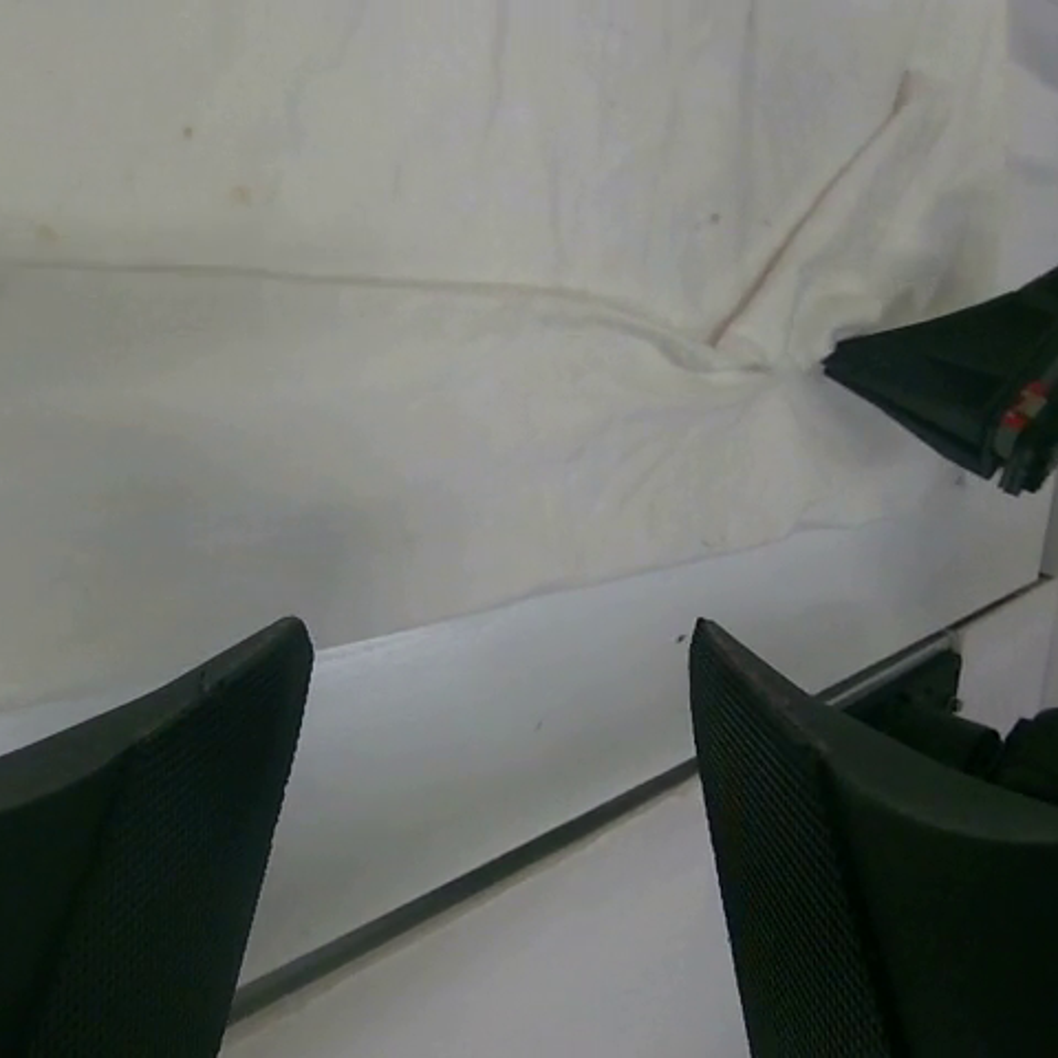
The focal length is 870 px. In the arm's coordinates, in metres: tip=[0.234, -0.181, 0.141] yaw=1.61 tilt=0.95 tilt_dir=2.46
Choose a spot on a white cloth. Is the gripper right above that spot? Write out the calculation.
White cloth: pixel (565, 230)
Where the gripper would land: (202, 522)
Gap right in the image ≈ 0.135 m
Gap up in the image ≈ 0.088 m
Image right, in the arm's axes = (cos(yaw), sin(yaw)) = (cos(1.61), sin(1.61)) = (-0.039, 0.999)
Image up, in the arm's axes = (-sin(yaw), cos(yaw)) = (-0.999, -0.039)
Move = gap right × image right + gap up × image up = 0.135 × (-0.039, 0.999) + 0.088 × (-0.999, -0.039) = (-0.093, 0.131) m
Target = tip + move = (0.234, -0.181) + (-0.093, 0.131) = (0.141, -0.050) m
Length of the move = √((-0.093)² + 0.131²) = 0.161 m
Lined up (within 0.02 m)? 0.161 ≥ 0.02, so no
